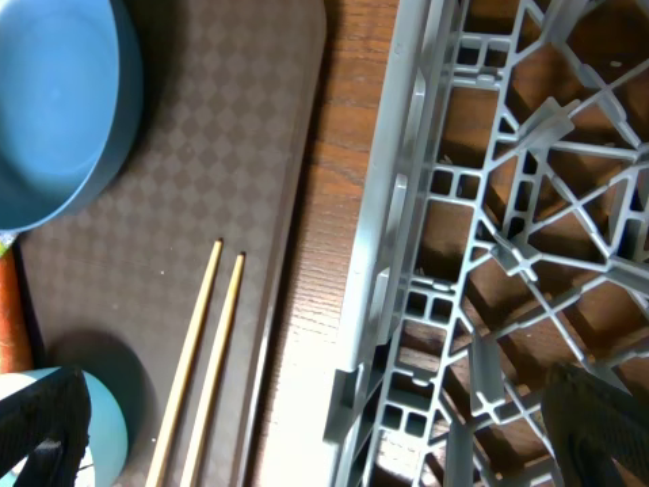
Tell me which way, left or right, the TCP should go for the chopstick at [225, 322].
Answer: left
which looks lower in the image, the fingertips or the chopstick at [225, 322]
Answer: the fingertips
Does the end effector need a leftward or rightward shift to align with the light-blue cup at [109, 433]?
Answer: left
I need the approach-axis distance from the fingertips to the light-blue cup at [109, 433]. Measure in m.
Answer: 0.157
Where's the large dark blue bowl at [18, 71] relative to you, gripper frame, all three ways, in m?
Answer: left by 0.231, up by 0.051, forward by 0.281
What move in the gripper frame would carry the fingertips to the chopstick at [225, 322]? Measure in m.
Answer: left by 0.064, down by 0.100, forward by 0.171
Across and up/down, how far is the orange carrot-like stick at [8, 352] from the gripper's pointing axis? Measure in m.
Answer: left by 0.242, down by 0.147
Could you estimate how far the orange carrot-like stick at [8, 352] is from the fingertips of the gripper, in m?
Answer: 0.345
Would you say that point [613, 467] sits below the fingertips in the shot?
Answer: yes
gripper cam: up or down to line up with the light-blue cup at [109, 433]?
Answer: down
